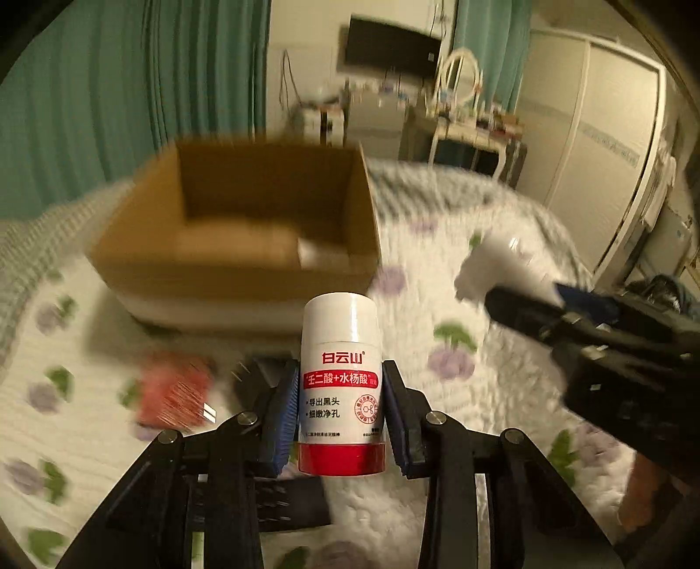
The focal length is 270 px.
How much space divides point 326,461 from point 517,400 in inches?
8.21

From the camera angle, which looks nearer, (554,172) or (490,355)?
(490,355)

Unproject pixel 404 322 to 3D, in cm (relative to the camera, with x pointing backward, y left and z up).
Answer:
(-26.5, -6.4, -2.2)

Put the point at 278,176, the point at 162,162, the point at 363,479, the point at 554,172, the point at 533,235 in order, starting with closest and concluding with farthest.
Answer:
1. the point at 363,479
2. the point at 162,162
3. the point at 278,176
4. the point at 533,235
5. the point at 554,172

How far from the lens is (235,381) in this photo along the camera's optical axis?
0.215m

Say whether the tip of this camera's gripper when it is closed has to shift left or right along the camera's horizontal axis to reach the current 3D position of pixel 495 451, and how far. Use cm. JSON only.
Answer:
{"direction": "right", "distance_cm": 4.7}

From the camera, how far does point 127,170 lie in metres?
1.129

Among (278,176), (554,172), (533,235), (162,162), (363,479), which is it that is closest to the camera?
(363,479)

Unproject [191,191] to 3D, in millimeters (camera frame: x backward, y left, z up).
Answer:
(-275, 184, 134)

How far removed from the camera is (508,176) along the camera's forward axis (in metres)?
1.797

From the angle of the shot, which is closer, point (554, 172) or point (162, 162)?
point (162, 162)

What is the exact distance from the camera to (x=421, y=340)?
25.0cm

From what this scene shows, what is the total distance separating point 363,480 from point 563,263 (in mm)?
423

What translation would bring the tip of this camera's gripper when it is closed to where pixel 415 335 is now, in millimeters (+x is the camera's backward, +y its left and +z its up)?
(-124, -73, 1)

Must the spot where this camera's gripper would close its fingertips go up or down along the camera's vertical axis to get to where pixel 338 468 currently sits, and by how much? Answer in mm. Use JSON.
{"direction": "down", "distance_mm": 25}

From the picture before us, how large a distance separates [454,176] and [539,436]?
1.795 feet

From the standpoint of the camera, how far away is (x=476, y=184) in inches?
19.85

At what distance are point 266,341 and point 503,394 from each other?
0.233 meters

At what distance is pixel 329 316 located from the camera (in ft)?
0.350

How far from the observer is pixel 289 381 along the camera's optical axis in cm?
9.6

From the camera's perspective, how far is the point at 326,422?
8.9cm

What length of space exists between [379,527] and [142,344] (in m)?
0.263

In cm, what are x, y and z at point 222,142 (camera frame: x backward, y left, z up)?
(-23.9, 13.0, 17.3)

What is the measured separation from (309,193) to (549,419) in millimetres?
354

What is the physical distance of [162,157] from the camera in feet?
0.670

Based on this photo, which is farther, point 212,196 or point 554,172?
point 554,172

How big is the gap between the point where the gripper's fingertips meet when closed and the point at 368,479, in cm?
11.1
